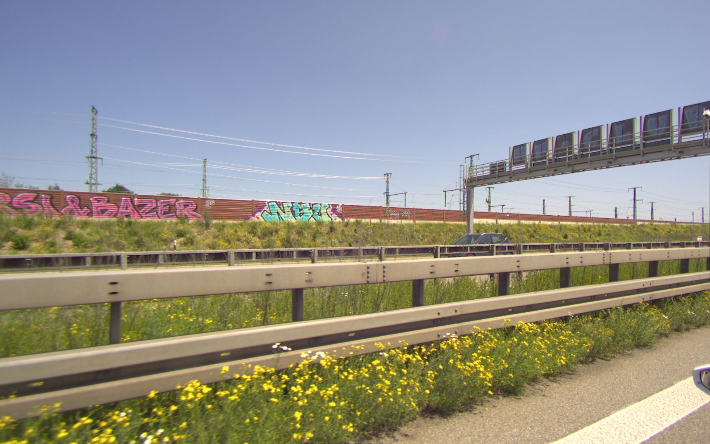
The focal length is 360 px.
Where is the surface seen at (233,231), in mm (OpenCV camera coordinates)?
(-10953, 526, 32031)

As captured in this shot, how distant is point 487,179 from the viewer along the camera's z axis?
32.1m

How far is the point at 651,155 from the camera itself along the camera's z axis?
71.7 feet

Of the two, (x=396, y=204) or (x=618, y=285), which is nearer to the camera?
(x=618, y=285)

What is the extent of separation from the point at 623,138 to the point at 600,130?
97.1 inches

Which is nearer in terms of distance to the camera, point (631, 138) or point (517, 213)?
point (631, 138)

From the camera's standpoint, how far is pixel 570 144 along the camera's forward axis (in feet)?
87.3

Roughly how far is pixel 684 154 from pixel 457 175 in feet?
52.5

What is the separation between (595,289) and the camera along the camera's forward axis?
15.8 ft

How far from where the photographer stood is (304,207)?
39.0 m

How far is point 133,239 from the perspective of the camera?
91.4ft

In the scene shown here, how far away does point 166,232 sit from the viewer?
96.6 feet

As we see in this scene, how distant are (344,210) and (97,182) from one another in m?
26.1

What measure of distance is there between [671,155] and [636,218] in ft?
212

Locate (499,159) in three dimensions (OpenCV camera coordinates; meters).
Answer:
(12.42, -5.52, 31.93)

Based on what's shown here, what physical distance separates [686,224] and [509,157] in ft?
237

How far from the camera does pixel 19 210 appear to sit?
89.3ft

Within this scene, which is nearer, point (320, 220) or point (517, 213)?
point (320, 220)

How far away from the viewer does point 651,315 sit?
4.88 m

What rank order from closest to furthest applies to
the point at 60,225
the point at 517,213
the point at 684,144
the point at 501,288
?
the point at 501,288 → the point at 684,144 → the point at 60,225 → the point at 517,213

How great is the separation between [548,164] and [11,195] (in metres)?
40.6

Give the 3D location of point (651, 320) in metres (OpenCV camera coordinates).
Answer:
(3.79, 1.18, 4.69)

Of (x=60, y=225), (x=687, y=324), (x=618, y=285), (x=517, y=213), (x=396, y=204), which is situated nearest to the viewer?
(x=618, y=285)
